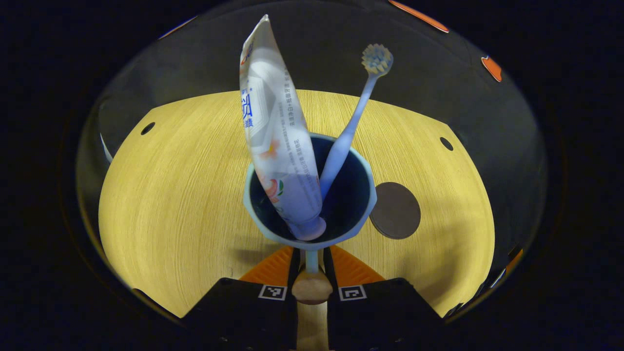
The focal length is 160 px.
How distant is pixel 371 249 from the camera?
17.1 centimetres

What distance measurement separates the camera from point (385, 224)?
0.187 meters

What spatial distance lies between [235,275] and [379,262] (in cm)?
17.9

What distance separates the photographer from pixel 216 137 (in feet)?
0.755

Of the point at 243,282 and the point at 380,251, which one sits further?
the point at 380,251

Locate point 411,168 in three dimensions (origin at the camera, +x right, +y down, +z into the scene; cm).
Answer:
(18.5, -2.2, 24.6)

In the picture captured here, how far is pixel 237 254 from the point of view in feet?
0.472

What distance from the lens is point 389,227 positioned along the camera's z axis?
186 millimetres

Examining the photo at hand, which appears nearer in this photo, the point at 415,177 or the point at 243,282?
the point at 243,282

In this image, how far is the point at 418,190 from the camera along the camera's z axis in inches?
8.81

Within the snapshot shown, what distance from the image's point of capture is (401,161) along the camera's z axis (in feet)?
0.826

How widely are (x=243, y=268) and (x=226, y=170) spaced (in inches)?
5.85

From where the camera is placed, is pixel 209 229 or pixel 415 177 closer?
pixel 209 229

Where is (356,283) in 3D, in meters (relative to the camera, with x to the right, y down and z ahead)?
(0.027, 0.073, 0.072)

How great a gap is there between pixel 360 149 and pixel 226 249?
259 millimetres

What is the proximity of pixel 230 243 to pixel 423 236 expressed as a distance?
0.274 metres

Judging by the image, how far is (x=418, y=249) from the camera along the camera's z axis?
172 millimetres

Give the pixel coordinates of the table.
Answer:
[175,185]
